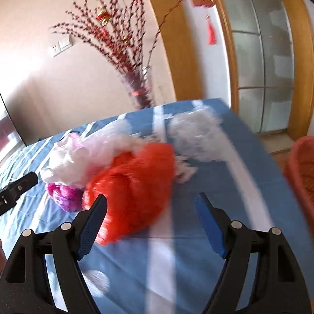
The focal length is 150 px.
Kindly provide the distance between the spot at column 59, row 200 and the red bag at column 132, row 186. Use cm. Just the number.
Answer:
14.3
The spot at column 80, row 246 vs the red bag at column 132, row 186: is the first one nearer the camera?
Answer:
yep
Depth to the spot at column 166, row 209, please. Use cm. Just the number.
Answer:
19.9
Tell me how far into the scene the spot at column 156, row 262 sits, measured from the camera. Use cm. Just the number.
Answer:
14.3
